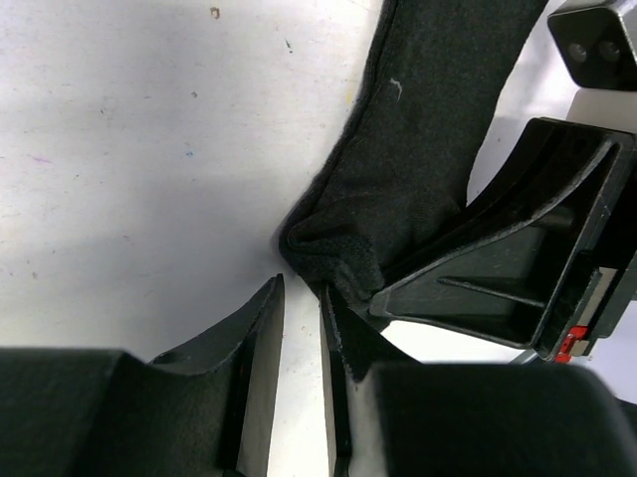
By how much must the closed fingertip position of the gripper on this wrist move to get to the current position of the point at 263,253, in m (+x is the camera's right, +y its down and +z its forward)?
(-0.015, -0.013, 0.001)

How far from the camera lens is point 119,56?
0.321 feet

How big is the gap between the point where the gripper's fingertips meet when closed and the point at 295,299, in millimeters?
23

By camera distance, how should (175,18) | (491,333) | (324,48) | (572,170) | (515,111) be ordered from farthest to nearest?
1. (515,111)
2. (491,333)
3. (572,170)
4. (324,48)
5. (175,18)

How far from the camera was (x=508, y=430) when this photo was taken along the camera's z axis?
30 mm

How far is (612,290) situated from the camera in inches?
6.32

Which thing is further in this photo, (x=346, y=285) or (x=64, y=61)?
(x=346, y=285)

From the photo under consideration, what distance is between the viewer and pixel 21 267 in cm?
10.2

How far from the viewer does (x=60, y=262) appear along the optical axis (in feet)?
0.352

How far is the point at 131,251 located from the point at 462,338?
0.254 metres

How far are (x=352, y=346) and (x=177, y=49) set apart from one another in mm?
90

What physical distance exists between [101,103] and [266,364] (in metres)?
0.079

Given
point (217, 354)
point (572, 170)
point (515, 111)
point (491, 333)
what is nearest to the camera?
point (217, 354)

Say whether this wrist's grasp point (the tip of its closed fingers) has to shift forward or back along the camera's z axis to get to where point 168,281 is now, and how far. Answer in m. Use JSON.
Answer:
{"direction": "back", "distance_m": 0.019}

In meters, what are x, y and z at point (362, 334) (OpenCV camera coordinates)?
(0.011, 0.022, 0.091)

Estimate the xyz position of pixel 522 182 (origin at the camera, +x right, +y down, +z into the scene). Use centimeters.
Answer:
(9.4, -2.7, 17.7)

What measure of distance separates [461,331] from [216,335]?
13.5 cm

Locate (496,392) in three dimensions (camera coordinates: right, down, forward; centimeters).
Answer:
(1.5, 1.3, 3.2)

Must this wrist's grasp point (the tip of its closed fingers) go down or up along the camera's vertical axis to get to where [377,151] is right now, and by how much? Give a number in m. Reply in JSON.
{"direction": "up", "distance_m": 0.055}

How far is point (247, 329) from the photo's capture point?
0.093m

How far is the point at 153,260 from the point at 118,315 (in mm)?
21

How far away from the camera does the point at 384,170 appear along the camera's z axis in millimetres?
168

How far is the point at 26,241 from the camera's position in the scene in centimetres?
10.1

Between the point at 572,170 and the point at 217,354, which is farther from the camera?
the point at 572,170

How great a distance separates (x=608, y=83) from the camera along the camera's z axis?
17.5 centimetres

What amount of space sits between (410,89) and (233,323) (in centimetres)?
12.2

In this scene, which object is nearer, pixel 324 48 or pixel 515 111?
pixel 324 48
